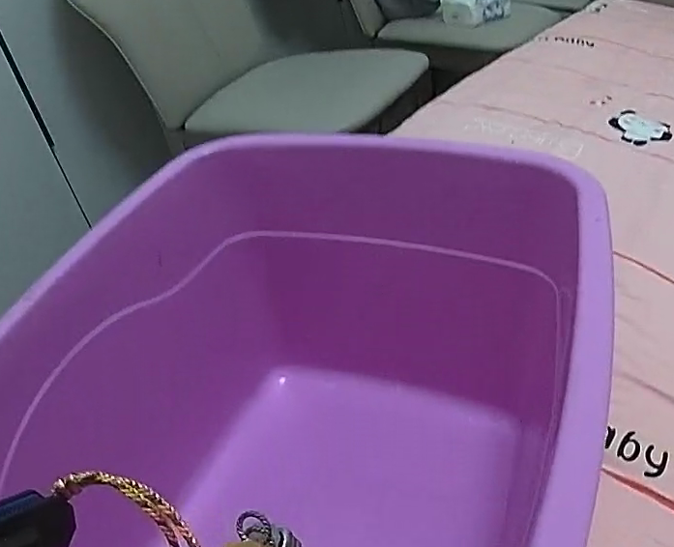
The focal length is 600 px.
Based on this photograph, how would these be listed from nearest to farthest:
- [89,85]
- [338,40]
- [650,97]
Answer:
[650,97]
[89,85]
[338,40]

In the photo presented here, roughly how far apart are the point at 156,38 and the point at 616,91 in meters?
0.802

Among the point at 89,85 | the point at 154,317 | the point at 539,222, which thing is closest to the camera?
the point at 539,222

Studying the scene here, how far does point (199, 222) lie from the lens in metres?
0.365

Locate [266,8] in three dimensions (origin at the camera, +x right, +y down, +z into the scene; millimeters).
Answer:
(-154, -711, 1453)

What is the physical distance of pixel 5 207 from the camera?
42.43 inches

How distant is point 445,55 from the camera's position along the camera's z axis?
4.189 ft

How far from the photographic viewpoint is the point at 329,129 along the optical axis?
927mm

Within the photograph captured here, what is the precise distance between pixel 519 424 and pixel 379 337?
111mm

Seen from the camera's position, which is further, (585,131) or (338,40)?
(338,40)

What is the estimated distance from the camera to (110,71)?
118.5 cm

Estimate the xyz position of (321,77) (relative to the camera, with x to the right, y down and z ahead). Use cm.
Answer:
(-1.8, -38.2, 110.9)

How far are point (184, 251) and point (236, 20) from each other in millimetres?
1018

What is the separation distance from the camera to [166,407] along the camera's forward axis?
0.345 meters

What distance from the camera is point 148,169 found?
133.4cm

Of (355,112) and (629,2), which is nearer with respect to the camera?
(355,112)

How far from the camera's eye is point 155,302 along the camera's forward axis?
334mm

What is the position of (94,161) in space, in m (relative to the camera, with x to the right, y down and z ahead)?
(-0.511, -0.267, 1.215)

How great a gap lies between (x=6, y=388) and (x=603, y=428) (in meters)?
0.245

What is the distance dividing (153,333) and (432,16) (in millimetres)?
1271

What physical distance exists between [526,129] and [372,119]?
28.7 centimetres

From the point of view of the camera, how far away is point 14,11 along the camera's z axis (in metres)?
0.972

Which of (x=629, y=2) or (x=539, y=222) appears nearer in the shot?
(x=539, y=222)
